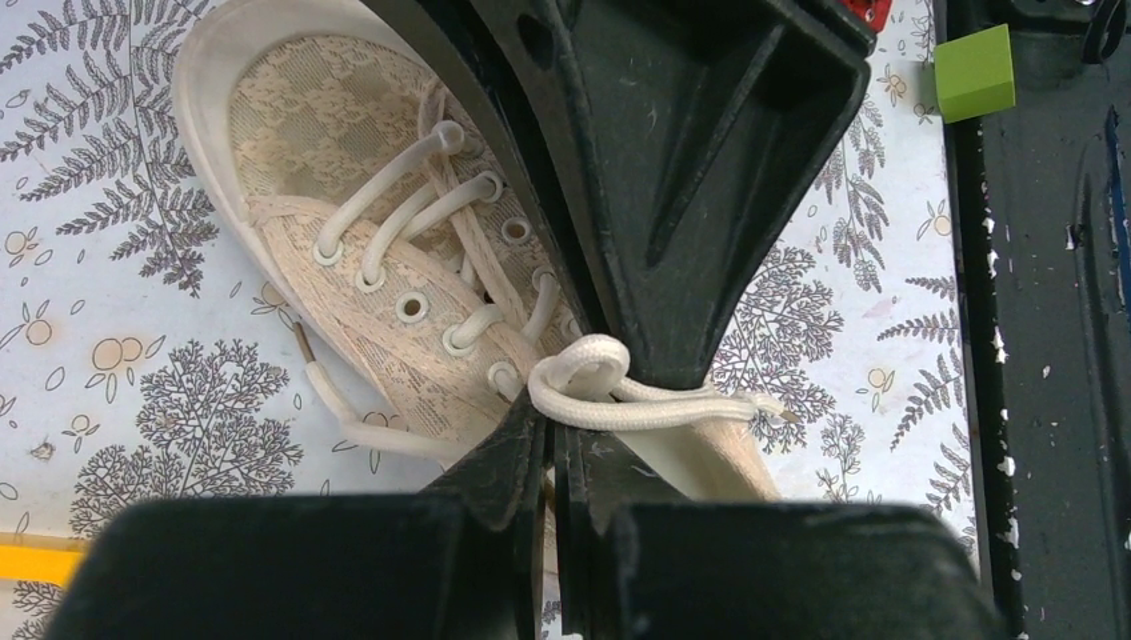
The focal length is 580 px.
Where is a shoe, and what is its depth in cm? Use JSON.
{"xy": [300, 96], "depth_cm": 17.3}
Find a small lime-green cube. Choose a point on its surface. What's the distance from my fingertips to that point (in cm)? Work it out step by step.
Where the fingertips would meet: pixel (559, 398), depth ≈ 14.9 cm
Small lime-green cube: pixel (971, 59), depth ≈ 23.5 cm
Ahead = object depth - fingertip depth = 23.5 - 14.9 = 8.6 cm
Right of the fingertips ≈ 17.0 cm
Down from the fingertips ≈ -13.0 cm
Straight-line distance = sqrt(ahead^2 + right^2 + down^2) = sqrt(8.6^2 + 17.0^2 + (-13.0)^2) = 23.1 cm
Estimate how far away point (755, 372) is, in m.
0.223
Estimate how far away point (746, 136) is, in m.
0.115
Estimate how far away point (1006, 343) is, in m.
0.235
